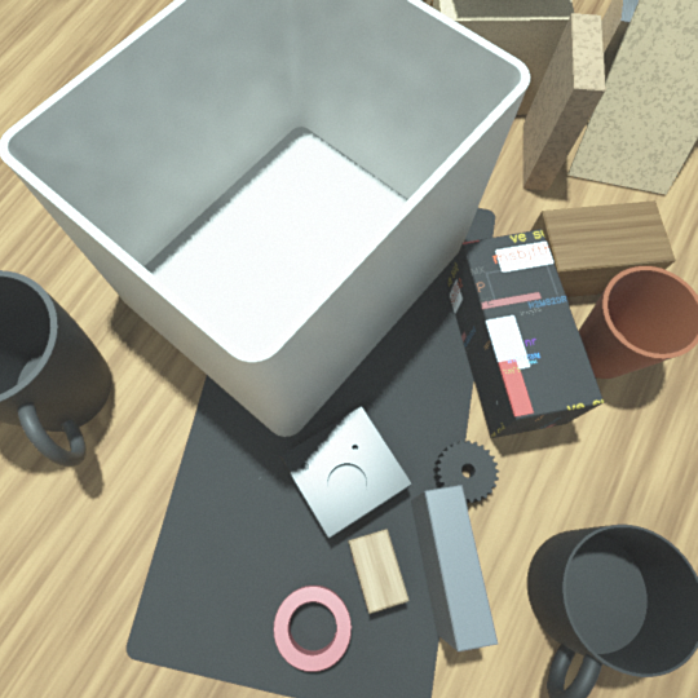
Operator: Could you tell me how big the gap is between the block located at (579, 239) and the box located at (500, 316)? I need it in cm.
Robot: 0.9
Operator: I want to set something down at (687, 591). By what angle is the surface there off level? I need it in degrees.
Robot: 90
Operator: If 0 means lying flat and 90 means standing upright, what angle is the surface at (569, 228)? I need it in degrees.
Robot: 0
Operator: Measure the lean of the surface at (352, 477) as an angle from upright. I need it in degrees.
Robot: 90
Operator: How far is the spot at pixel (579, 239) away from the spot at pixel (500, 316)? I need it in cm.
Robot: 9.8
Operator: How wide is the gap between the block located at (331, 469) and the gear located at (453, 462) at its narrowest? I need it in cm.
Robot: 2.0
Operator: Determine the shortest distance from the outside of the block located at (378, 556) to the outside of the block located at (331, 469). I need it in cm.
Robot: 0.8
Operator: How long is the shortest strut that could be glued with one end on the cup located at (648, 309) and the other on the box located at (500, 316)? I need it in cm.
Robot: 1.5
